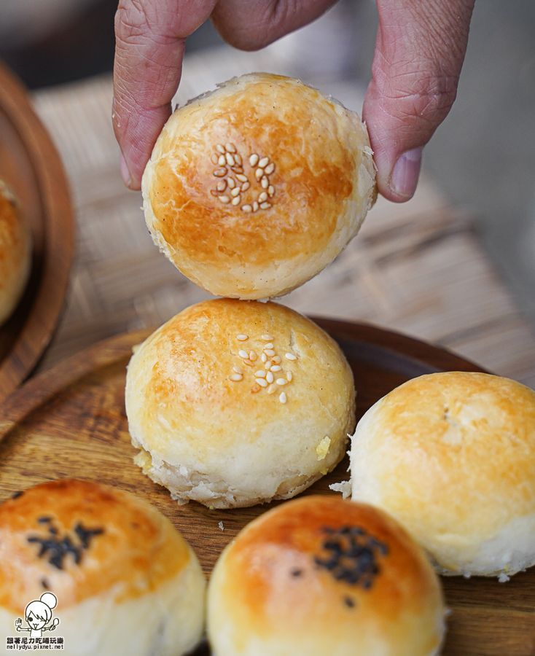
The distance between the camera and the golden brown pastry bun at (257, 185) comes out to 0.203 m.
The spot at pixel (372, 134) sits 0.218 m from the camera.
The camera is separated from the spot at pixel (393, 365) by 0.255 m.
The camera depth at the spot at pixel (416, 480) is 0.195 m.
